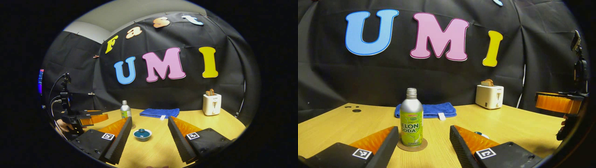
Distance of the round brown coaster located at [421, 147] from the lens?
Close to 25.7 centimeters.
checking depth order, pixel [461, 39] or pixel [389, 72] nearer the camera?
Pixel [389, 72] is nearer the lens.
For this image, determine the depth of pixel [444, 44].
It's about 58.8 centimeters away.
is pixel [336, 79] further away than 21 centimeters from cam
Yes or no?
yes
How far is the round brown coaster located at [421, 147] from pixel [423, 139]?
~4.4 centimeters
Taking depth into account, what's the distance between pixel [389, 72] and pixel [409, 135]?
Best guess: 40.8 centimeters.
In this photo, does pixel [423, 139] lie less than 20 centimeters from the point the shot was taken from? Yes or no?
no
